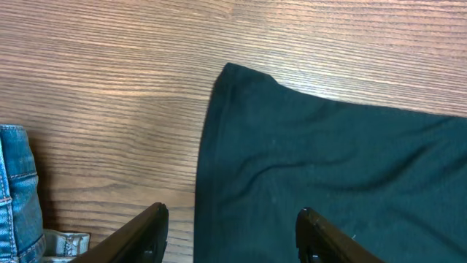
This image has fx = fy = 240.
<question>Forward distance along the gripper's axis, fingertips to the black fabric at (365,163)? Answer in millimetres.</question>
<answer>124 millimetres.</answer>
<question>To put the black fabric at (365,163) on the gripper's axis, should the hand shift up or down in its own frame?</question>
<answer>The gripper should go down.</answer>
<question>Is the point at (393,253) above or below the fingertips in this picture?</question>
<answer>In the picture, the point at (393,253) is below the fingertips.</answer>
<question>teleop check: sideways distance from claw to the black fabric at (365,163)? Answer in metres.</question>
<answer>That's 0.130 metres to the right.</answer>
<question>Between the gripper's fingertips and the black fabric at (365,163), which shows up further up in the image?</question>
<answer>In the image, the black fabric at (365,163) appears further up.</answer>
